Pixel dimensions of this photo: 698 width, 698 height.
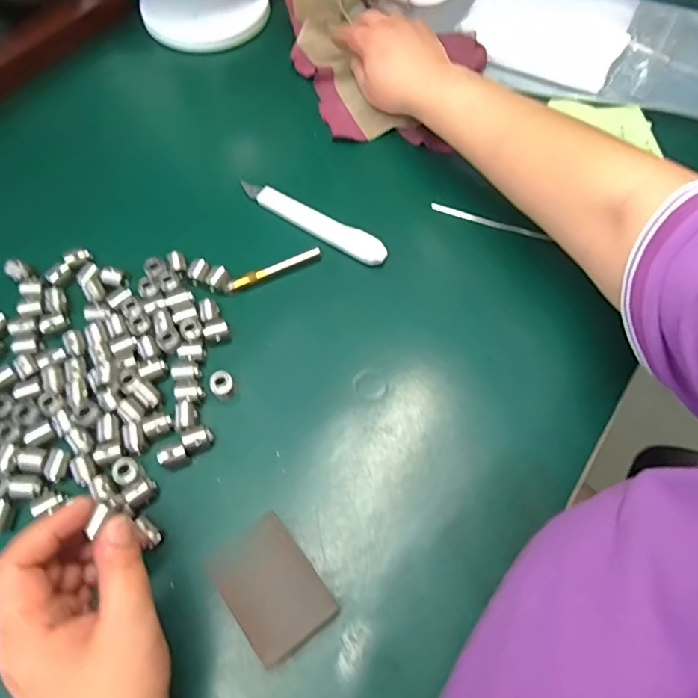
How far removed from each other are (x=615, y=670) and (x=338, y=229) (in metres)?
0.336

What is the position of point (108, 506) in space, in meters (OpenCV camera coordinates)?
(-0.123, 0.081, 0.261)

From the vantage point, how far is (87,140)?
0.517 metres

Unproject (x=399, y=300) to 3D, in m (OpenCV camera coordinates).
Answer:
(0.040, -0.039, 0.403)

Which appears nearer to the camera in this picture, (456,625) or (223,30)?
(456,625)

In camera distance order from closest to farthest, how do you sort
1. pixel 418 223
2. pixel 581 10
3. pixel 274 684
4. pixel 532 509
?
1. pixel 274 684
2. pixel 532 509
3. pixel 418 223
4. pixel 581 10

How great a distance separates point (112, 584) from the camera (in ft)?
0.797

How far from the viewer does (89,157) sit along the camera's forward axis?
1.680 feet

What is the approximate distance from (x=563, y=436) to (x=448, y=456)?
0.273 feet

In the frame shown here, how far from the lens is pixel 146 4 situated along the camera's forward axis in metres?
0.541

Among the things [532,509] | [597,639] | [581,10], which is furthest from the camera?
[581,10]

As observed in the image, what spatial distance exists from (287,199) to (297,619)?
1.044 ft

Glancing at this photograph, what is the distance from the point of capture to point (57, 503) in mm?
322

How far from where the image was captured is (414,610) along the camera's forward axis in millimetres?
305

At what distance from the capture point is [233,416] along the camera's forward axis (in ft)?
1.183

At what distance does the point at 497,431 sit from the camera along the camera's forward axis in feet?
1.168

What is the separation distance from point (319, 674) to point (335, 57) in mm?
528

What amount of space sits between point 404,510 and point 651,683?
0.157 metres

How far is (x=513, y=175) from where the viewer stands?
38.0cm

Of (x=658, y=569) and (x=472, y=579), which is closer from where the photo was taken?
(x=658, y=569)

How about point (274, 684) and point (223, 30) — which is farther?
point (223, 30)

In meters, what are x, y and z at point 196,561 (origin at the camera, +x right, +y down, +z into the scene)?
(-0.094, 0.131, 0.313)

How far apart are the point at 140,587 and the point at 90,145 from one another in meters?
0.451
